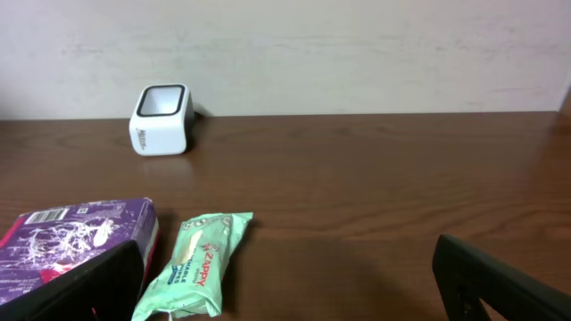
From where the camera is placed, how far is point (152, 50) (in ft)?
1.78

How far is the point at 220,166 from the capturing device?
0.45 m

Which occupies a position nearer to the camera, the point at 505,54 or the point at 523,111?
the point at 505,54

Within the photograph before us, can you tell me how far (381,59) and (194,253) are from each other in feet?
1.57

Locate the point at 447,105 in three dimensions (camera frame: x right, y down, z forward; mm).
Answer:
(336, -110, 588)

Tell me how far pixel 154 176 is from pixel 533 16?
2.258 ft

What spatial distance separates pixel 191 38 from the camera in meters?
0.53

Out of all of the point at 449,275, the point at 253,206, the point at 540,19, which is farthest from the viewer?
the point at 540,19

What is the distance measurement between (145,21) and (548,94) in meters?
0.79

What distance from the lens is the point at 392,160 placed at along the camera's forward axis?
45.1 centimetres

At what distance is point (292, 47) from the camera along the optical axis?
21.13 inches

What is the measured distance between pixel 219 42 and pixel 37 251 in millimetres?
426

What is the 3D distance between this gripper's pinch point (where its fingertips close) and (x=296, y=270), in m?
0.20

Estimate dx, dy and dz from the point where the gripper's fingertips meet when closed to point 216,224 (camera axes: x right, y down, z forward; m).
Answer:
(-0.066, 0.030, 0.193)

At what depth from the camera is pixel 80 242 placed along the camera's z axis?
243 mm

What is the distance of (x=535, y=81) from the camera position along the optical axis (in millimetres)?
560

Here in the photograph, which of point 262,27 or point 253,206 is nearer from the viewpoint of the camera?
point 253,206

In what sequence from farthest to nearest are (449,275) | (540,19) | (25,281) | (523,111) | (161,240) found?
(523,111) > (540,19) > (161,240) > (25,281) > (449,275)

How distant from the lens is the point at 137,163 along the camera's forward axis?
0.46 metres

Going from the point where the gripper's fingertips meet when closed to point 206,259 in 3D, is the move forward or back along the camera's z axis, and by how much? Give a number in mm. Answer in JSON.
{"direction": "forward", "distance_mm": 156}

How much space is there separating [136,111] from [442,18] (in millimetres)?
549

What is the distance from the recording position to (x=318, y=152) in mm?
478

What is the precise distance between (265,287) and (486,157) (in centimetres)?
40.1

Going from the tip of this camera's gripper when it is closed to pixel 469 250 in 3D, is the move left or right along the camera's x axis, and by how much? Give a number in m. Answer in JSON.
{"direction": "right", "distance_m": 0.053}

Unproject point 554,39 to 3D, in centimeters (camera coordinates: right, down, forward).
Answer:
(49.1, -21.7, 52.1)

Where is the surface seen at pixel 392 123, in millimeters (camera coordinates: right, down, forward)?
(212, -70, 561)

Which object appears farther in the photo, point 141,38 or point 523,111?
point 523,111
